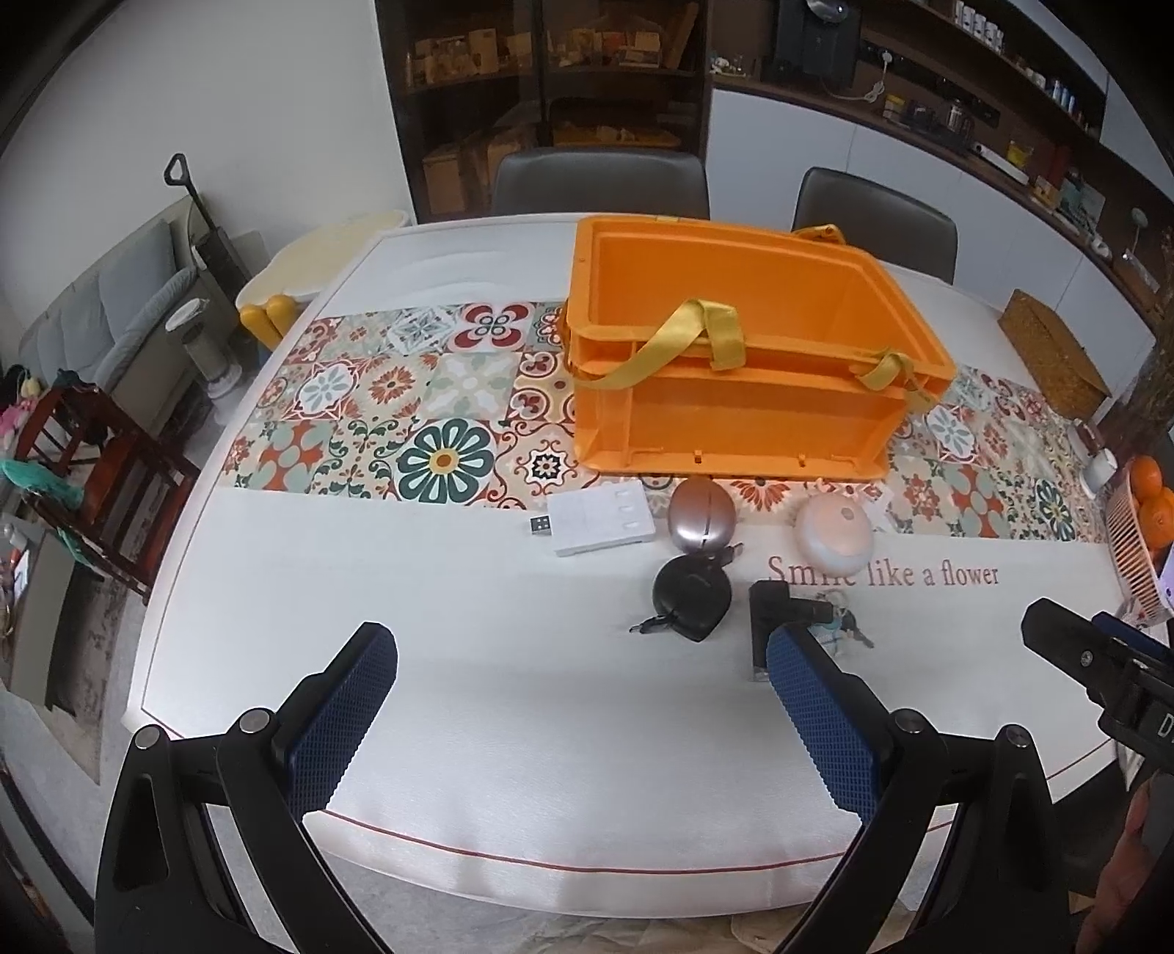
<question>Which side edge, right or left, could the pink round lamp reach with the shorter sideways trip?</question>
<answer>right</answer>
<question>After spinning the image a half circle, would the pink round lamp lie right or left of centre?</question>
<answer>left</answer>
